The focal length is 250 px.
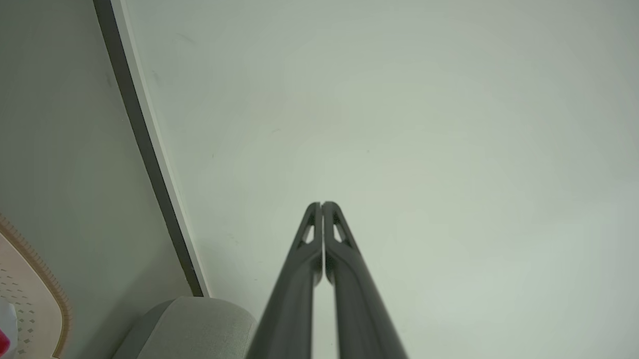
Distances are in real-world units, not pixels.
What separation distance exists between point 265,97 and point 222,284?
70.0 centimetres

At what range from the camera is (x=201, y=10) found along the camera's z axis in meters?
0.525

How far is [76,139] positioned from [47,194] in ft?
0.415

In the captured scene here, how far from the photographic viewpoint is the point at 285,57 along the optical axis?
0.565m

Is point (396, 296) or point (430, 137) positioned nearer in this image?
point (430, 137)

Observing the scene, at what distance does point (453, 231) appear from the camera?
767 millimetres

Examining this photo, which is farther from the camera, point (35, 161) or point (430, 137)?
point (430, 137)

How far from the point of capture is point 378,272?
85.5cm

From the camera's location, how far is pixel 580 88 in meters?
0.559

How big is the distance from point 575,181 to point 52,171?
1.217 metres

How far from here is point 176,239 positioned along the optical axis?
80.6cm

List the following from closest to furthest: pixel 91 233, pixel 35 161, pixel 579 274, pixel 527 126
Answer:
pixel 35 161
pixel 91 233
pixel 527 126
pixel 579 274

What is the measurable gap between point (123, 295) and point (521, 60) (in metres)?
1.100

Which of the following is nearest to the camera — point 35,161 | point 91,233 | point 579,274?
point 35,161

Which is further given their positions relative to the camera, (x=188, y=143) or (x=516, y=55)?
(x=188, y=143)

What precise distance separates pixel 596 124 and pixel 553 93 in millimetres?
153

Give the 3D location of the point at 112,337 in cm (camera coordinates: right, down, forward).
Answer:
(-50.5, 38.5, 56.6)

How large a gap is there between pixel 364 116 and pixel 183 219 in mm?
620

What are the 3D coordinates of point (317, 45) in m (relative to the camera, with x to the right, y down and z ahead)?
(-0.004, -0.292, 0.553)

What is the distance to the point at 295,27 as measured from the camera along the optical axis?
1.766 ft

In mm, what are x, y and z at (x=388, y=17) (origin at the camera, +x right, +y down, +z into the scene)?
(142, -335, 527)

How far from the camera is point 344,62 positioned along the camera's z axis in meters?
0.568

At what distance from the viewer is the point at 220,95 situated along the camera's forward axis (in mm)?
603
